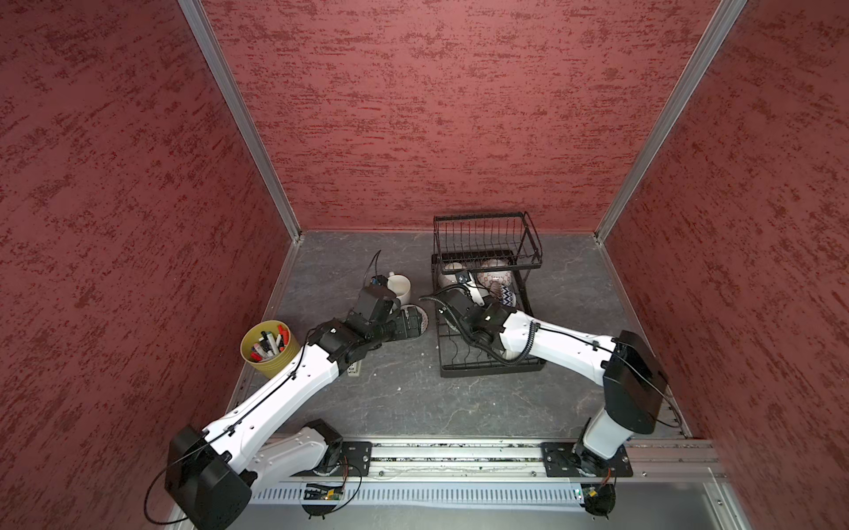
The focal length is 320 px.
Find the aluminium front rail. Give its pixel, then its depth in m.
(649, 460), 0.766 m
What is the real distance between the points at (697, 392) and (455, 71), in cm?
103.2
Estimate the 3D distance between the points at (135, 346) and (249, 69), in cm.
70.5
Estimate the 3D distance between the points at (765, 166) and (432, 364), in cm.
87.5
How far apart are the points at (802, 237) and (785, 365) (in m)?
0.244
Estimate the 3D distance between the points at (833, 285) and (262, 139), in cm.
134.6
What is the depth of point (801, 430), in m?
0.587
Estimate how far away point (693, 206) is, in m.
0.839
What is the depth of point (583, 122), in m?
0.931
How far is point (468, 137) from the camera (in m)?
0.961
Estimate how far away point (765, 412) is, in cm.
65.2
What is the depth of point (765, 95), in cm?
67.0
